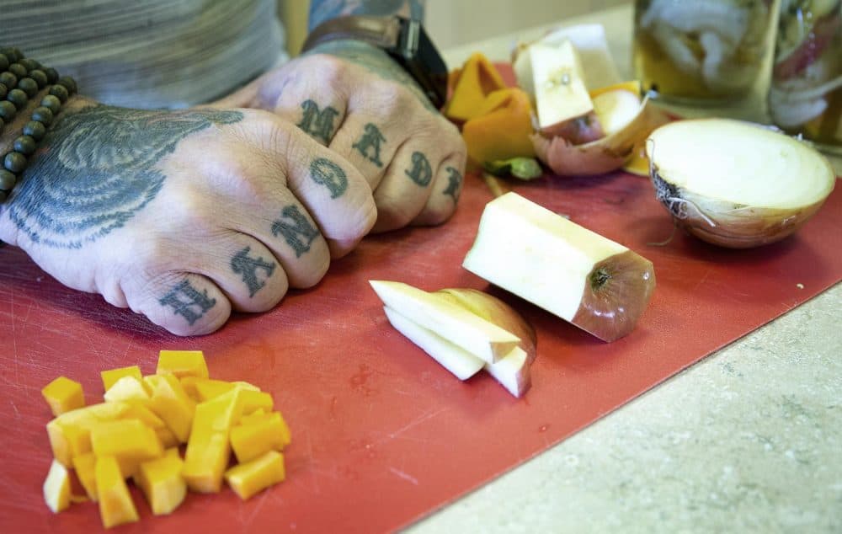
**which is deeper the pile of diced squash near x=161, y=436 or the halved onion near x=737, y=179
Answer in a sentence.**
It would be the halved onion.

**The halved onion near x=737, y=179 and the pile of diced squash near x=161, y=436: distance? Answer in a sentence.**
It comes to 292 mm.

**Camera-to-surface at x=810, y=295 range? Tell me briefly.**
527 mm, roughly.

